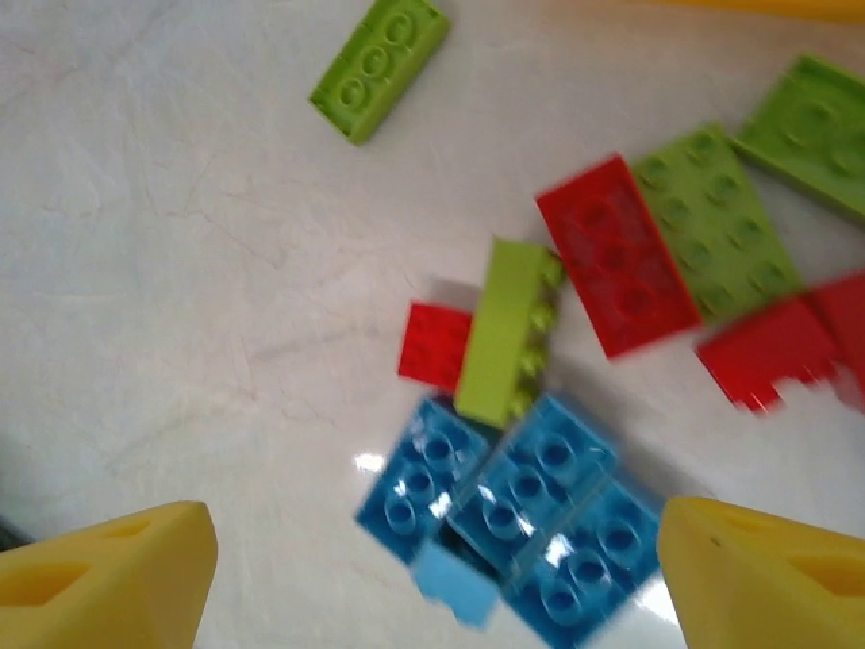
**Question:** From the camera's view, does putting your hand on the left side of the blue brick at pixel <442, 446> and pushing move the blue brick at pixel <442, 446> toward the olive-green lego at pixel <731, 257>?
(1) yes
(2) no
**Answer:** 1

**Question:** If this photo were flipped top-to-bottom, which side of the olive-green lego at pixel <731, 257> would the blue brick at pixel <442, 446> be on: left or right?
(1) right
(2) left
**Answer:** 2

